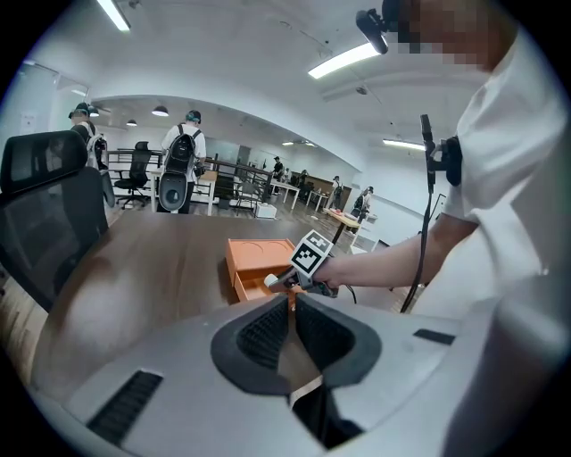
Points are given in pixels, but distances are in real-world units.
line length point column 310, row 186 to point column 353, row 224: 3.78 metres
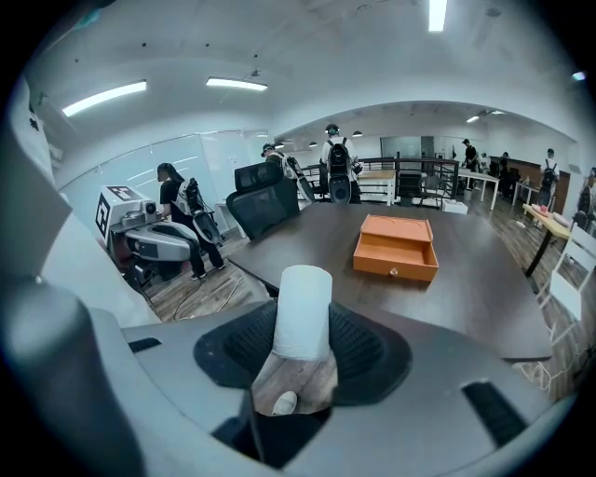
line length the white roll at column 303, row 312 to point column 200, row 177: 3.64 metres
